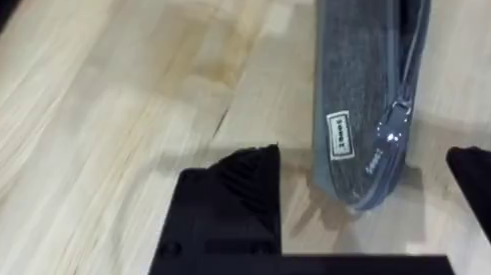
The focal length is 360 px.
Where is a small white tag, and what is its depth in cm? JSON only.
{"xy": [341, 145], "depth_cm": 27.8}
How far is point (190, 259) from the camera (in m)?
0.106
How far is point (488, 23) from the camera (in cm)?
36.4
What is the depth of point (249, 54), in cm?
34.2
